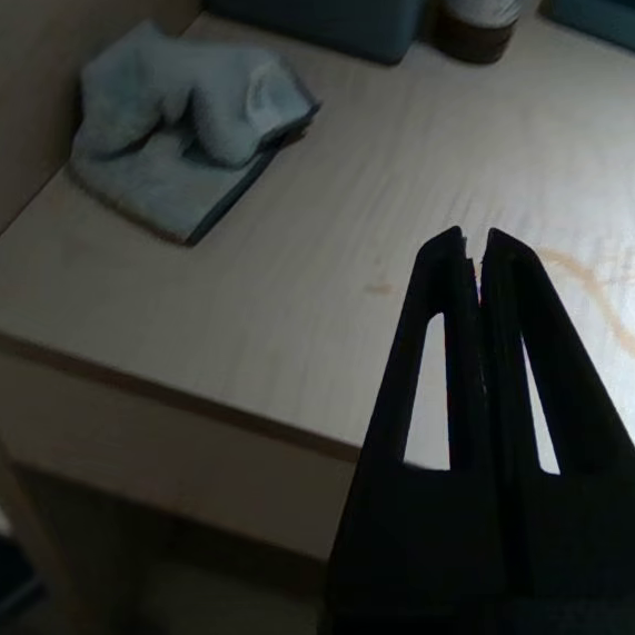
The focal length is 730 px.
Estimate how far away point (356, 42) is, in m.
0.541
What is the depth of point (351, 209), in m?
0.453
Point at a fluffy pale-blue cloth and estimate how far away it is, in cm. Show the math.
Pixel: (197, 107)
Endpoints: (100, 198), (244, 44)
Apparent size = sqrt((244 - 100)**2 + (198 - 44)**2) = 211 px
Physical size ~ 12.6 cm
Depth = focal length * physical size / apparent size = 730 * 12.6 / 211 = 43.6 cm
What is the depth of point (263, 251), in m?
0.418
